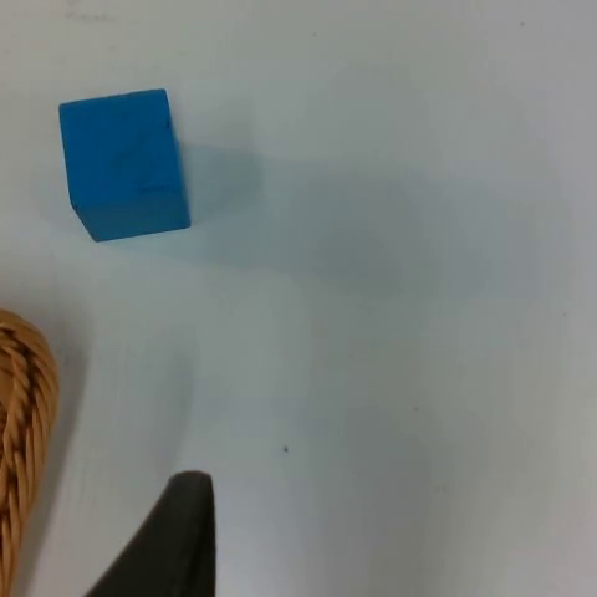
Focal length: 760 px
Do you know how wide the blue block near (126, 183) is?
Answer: 4.9 cm
